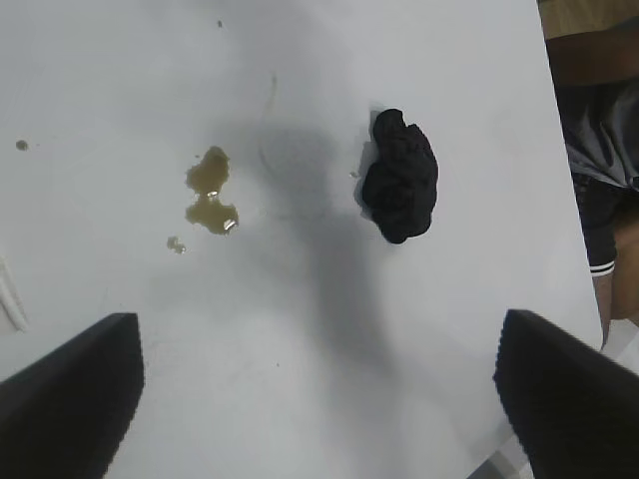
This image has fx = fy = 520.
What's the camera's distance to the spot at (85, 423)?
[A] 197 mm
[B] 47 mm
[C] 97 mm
C
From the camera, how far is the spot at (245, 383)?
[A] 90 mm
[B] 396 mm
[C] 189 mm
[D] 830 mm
B
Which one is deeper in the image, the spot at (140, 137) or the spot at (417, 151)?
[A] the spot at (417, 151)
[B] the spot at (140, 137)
A
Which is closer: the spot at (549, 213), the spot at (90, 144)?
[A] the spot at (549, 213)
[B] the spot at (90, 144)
B
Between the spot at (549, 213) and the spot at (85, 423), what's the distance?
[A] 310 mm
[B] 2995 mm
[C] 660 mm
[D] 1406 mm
C
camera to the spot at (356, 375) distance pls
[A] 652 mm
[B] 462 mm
B
